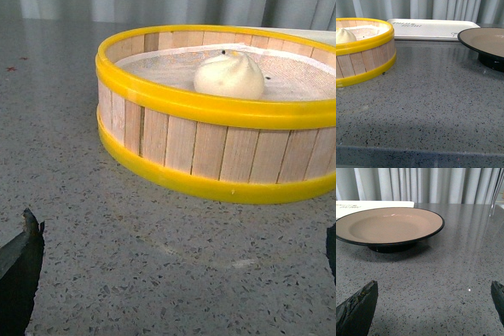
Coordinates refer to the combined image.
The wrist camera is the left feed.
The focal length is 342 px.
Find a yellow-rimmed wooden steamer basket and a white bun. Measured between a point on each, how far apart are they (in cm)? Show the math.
Yellow-rimmed wooden steamer basket: pixel (236, 144), depth ≈ 19.3 cm
White bun: pixel (229, 75), depth ≈ 26.5 cm
Difference across the image ≈ 6.0 cm
Depth difference = 26.5 - 19.3 = 7.2 cm
Distance = √(difference across the image² + depth difference²) = √(6.0² + 7.2²) = 9.4 cm
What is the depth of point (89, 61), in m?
0.47
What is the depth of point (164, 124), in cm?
20.3
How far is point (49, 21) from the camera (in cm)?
71.8
